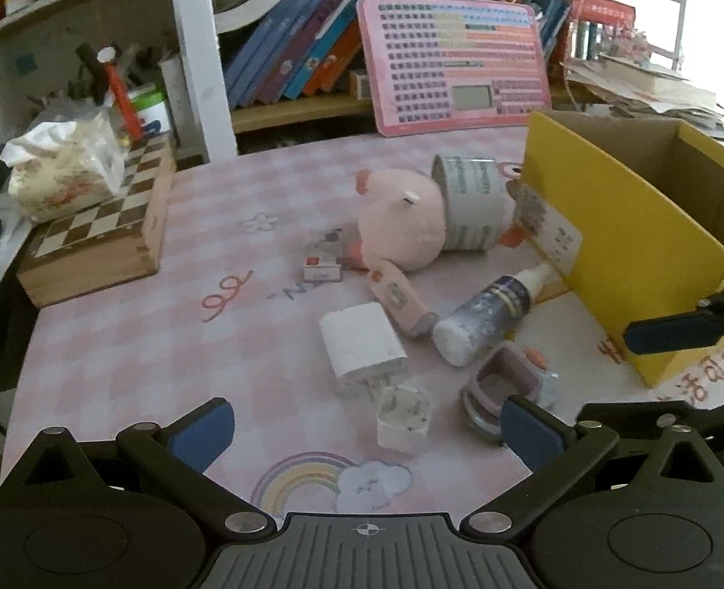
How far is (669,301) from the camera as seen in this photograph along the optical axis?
215mm

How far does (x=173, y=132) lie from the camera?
0.55m

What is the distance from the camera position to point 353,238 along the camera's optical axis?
382 mm

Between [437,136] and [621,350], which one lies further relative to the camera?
[437,136]

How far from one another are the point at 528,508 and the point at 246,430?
0.686 ft

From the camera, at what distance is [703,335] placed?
14.9cm

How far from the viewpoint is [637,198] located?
8.88 inches

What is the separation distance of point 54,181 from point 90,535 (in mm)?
403

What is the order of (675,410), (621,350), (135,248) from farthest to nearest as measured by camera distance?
1. (135,248)
2. (621,350)
3. (675,410)

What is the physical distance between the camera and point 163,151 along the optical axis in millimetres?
465

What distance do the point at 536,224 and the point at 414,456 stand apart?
239 millimetres

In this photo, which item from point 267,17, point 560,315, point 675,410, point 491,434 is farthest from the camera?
point 267,17

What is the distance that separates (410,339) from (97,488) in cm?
24.4

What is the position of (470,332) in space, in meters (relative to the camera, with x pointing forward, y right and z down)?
(0.250, 0.067, 0.023)

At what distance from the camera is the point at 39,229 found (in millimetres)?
348

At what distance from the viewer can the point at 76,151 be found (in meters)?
0.33

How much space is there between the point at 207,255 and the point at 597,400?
34.7 cm

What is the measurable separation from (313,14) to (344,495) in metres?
0.61

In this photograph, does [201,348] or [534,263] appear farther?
[534,263]

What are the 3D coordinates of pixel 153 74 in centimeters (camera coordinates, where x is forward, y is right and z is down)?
(53.1, -32.9, -34.6)

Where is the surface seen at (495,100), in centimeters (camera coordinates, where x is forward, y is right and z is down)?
(58.5, 20.9, -30.8)

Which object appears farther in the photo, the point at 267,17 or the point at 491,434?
the point at 267,17

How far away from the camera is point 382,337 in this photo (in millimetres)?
258
